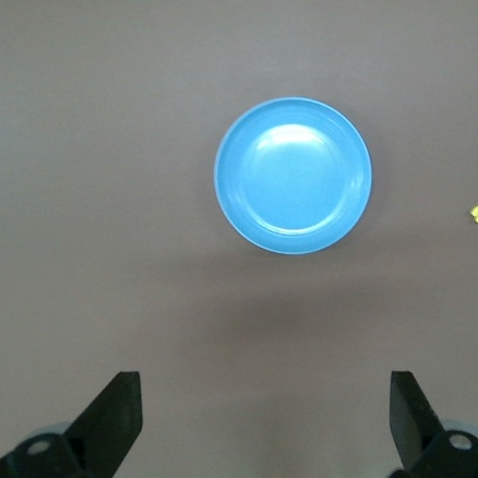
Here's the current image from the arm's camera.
Relative to the gripper, is the blue plate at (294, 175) on the left? -> no
Camera distance of the blue plate in inches? -> The blue plate sits about 21.7 inches away.
